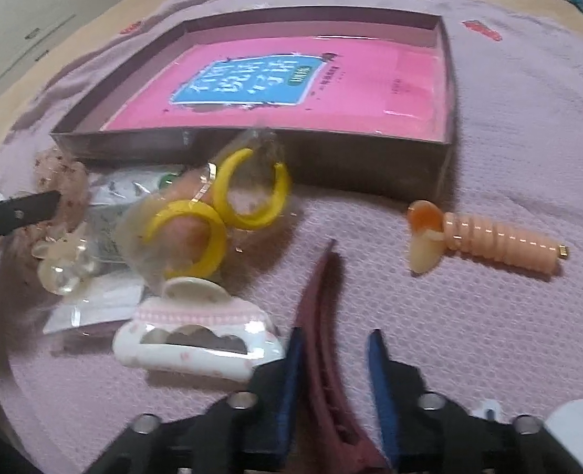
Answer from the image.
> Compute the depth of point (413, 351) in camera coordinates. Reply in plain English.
Roughly 11.7 centimeters.
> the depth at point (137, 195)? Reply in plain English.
I'd say 17.1 centimeters.
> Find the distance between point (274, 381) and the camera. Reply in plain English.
Close to 8.9 centimeters.
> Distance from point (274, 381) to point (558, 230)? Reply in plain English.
~15.9 centimeters
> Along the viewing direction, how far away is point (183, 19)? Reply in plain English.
Approximately 41.4 centimeters.
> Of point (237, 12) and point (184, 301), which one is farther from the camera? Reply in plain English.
Point (237, 12) is the more distant one.
